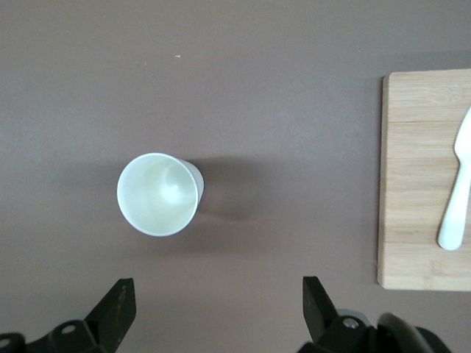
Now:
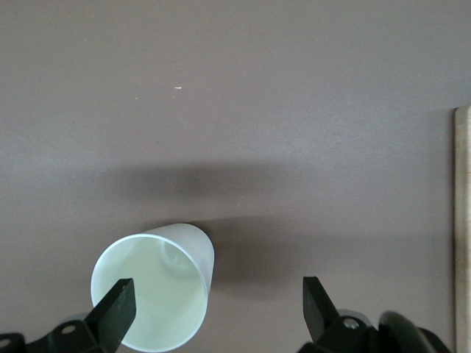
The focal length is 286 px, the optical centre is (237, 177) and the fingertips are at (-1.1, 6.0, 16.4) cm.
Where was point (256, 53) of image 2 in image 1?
[238, 30]
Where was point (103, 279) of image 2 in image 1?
[125, 189]
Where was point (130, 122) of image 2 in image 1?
[140, 82]
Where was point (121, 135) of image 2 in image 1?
[133, 92]
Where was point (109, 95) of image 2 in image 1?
[123, 61]
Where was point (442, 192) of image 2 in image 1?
[372, 140]
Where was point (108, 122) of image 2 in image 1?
[123, 82]
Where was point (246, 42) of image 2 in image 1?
[231, 21]
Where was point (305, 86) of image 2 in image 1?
[275, 56]
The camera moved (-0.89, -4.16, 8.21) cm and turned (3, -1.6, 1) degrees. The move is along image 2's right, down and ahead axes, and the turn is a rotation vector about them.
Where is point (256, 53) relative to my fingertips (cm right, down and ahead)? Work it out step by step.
Same point in image 1: (238, 30)
Lens distortion: small
Corrected for the turn = (238, 30) rotated by (-3, 1.6, -1) degrees = (243, 48)
Shift in x = 243 - 256 = -13 px
Pixels from centre = 243 - 237 = 6 px
Depth = (focal length * move right - pixels from centre * move ahead) / shift = (286 * (-0.89) - 6 * 8.21) / (-13) = (-254.54 - 49.26) / (-13) = -303.8 / (-13) = 23.4 cm
Right of the camera: about 1.6 cm
Down from the camera: about -10.3 cm
Offset = (right, down, depth) - fingertips = (1.6, -10.3, 23.4) - (-1.1, 6.0, 16.4) = (2.7, -16.3, 7.0) cm
Would the fingertips close on that exact spot? no
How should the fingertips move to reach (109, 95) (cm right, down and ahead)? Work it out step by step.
Same point in image 1: (123, 61)
Lens distortion: small
Corrected for the turn = (123, 61) rotated by (-3, 1.6, -1) degrees = (132, 81)
Shift in x = 132 - 109 = 23 px
Pixels from centre = 132 - 237 = -105 px
Depth = (focal length * move right - pixels from centre * move ahead) / shift = (286 * (-0.89) - (-105) * 8.21) / 23 = (-254.54 - (-862.05)) / 23 = 607.51 / 23 = 26.4 cm
Right of the camera = (x - centre x) * depth / focal length = (109 - 237) * 26.4 / 286 = -11.8 cm
Down from the camera = (y - centre y) * depth / focal length = (95 - 177) * 26.4 / 286 = -7.6 cm
Offset = (right, down, depth) - fingertips = (-11.8, -7.6, 26.4) - (-1.1, 6.0, 16.4) = (-10.7, -13.6, 10.0) cm
Would the fingertips close on that exact spot? no
